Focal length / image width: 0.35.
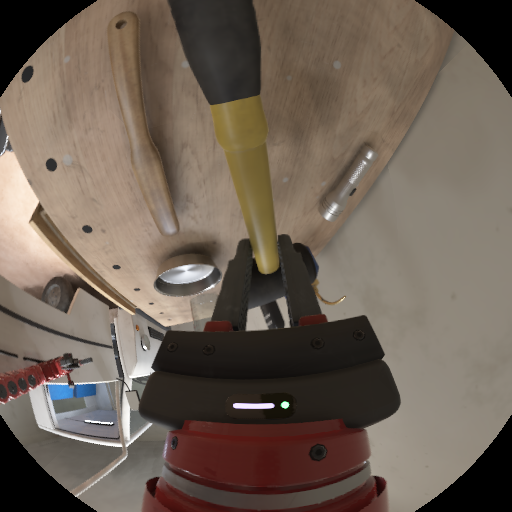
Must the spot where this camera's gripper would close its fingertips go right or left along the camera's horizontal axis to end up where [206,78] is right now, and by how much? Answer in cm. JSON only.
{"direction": "left", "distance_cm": 2.8}

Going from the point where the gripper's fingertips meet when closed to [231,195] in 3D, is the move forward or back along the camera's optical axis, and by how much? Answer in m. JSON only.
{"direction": "forward", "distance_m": 0.090}

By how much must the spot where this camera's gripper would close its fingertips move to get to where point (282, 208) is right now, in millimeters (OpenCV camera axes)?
(40, -77, 156)

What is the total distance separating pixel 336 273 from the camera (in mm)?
531

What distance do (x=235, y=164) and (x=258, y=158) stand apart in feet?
0.041

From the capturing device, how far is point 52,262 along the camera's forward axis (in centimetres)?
100.6

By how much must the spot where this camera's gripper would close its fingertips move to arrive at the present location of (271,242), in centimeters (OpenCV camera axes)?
(0.5, -0.1, -1.8)

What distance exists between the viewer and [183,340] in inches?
2.37

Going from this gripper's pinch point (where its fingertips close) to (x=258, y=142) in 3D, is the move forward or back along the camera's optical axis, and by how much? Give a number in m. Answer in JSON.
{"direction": "back", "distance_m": 0.091}

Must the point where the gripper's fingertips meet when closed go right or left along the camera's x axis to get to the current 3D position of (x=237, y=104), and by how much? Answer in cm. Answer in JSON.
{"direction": "left", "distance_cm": 1.6}

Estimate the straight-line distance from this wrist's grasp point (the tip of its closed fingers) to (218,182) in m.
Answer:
0.123

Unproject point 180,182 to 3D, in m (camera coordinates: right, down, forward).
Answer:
(-0.097, -0.094, 0.206)

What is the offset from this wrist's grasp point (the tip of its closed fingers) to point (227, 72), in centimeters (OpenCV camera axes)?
(-1.9, -6.0, -12.4)

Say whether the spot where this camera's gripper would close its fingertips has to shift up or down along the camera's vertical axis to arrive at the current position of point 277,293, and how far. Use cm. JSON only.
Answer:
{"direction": "down", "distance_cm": 5.2}

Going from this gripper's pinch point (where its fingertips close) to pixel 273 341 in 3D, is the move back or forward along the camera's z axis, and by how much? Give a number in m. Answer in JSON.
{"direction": "back", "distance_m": 0.111}

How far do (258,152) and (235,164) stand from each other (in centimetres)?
1.3

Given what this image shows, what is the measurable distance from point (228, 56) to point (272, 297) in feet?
0.671

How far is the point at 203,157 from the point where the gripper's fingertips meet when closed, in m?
0.130

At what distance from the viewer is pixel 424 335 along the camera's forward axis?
252 millimetres

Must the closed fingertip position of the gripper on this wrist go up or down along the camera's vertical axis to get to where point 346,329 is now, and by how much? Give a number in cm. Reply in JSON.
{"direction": "down", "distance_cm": 3.6}
